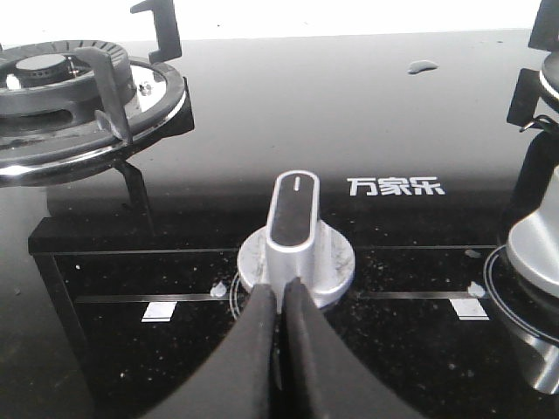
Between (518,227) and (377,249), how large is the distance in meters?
0.052

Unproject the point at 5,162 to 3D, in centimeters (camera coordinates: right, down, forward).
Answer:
(-15.1, -1.6, 23.9)

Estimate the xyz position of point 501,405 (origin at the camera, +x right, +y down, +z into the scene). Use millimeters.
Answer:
(63, 61, 124)

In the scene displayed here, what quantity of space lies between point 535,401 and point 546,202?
6.8cm

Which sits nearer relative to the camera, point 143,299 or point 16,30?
point 143,299

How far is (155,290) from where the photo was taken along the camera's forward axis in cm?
16.8

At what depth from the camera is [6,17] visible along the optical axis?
1.726 ft

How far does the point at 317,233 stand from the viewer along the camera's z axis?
135 millimetres

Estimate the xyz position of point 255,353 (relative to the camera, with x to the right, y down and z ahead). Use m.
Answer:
(-0.004, 0.026, 0.071)

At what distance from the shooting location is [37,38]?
484 mm

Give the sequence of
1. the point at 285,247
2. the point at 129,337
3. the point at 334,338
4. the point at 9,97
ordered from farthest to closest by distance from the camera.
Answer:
the point at 9,97
the point at 129,337
the point at 285,247
the point at 334,338

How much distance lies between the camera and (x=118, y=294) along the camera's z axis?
0.167 meters

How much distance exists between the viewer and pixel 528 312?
5.87 inches

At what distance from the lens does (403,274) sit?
0.168 m

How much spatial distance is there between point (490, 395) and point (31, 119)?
27.2 cm

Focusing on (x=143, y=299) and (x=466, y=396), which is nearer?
(x=466, y=396)

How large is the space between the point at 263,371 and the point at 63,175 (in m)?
0.214

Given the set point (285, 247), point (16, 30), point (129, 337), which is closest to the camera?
point (285, 247)

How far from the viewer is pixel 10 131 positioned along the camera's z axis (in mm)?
260

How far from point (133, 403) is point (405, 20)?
50.8 centimetres

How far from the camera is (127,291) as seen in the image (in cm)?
16.8

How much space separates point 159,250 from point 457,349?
0.122 meters
